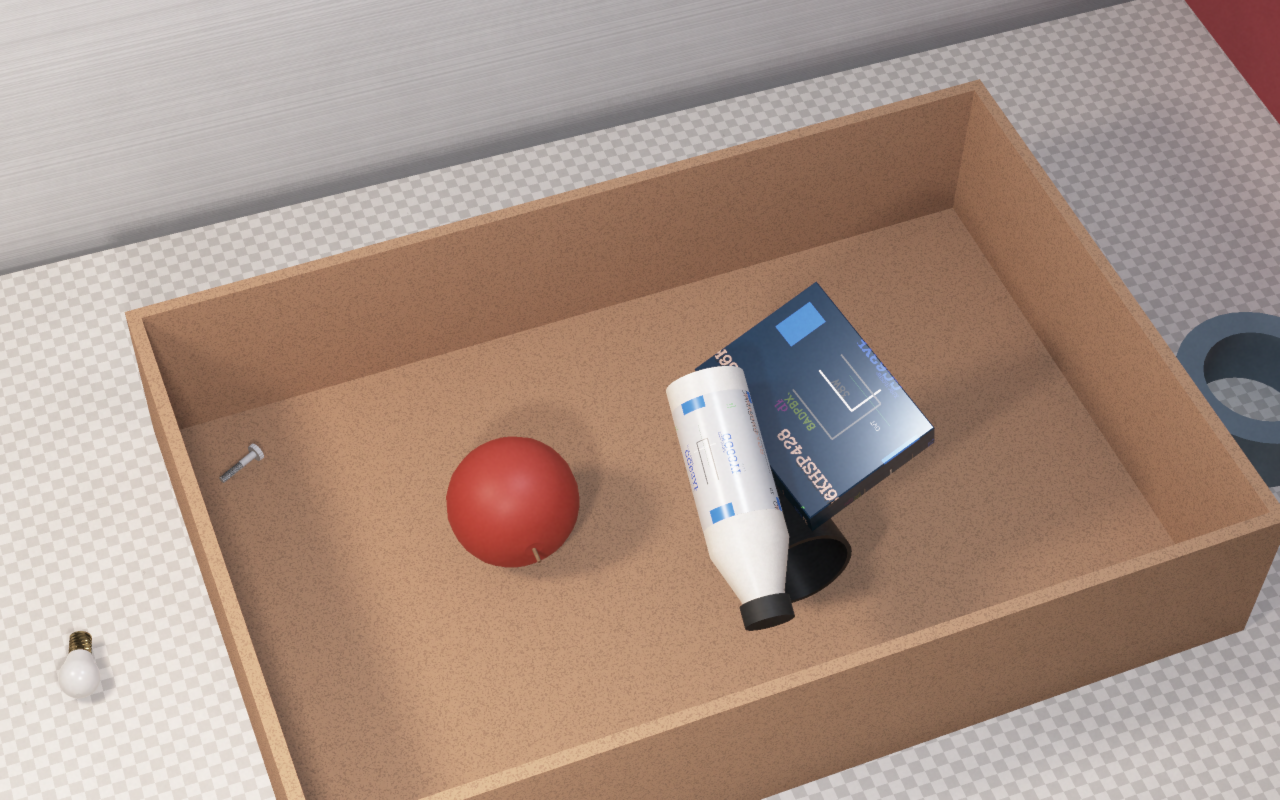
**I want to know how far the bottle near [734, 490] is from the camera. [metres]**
1.30 meters

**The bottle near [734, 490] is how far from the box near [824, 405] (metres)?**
0.09 meters

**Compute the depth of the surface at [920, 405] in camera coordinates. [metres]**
1.51 meters

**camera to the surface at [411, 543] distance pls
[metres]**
1.44 meters

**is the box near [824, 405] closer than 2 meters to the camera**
Yes

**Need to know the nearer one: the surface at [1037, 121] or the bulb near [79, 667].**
The bulb near [79, 667]

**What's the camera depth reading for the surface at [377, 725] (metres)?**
1.35 meters

